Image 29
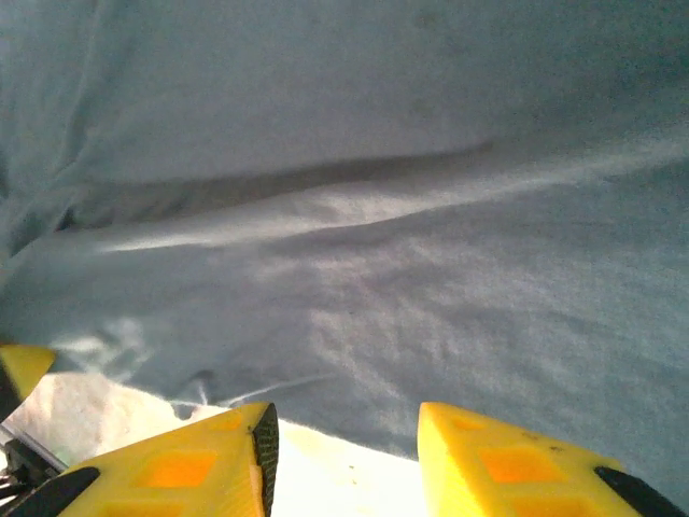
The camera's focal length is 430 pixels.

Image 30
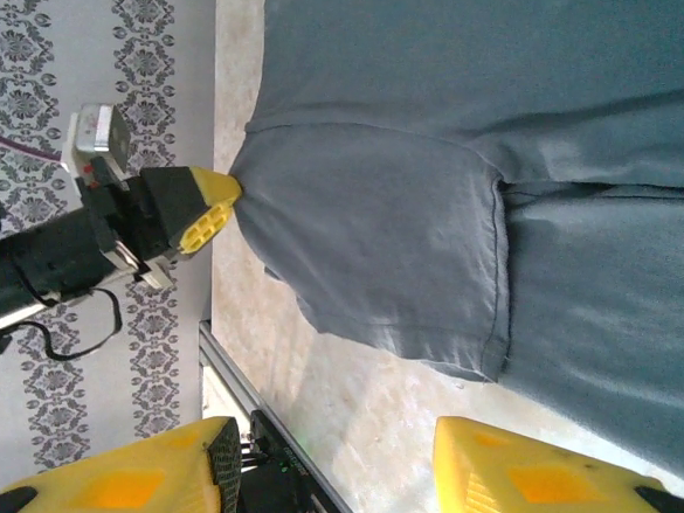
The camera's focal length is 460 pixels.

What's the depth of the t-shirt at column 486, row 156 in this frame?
about 9.0 in

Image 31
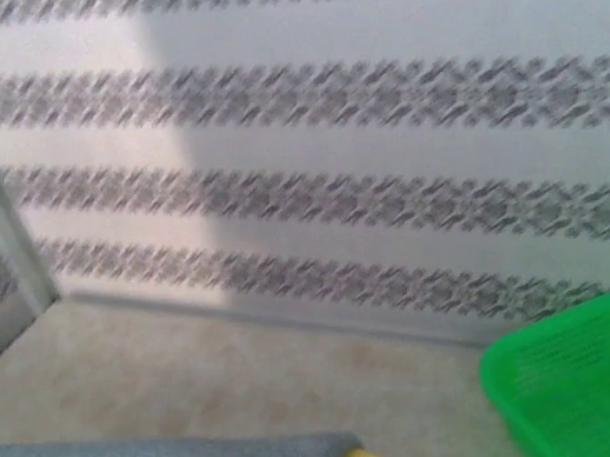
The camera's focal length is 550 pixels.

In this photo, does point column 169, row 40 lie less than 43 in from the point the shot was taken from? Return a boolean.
true

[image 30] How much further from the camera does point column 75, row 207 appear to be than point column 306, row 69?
about 7.9 in

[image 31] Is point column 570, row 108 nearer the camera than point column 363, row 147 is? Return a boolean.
true

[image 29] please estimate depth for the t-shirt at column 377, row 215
about 7.6 in

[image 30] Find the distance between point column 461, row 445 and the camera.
about 3.0 in

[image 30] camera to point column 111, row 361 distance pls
about 25.3 in

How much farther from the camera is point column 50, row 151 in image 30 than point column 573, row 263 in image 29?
14.7 in

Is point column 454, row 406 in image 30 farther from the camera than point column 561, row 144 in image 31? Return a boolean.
false

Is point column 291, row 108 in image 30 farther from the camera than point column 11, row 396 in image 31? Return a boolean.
false

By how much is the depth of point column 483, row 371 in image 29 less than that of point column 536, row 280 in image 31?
18.8 in

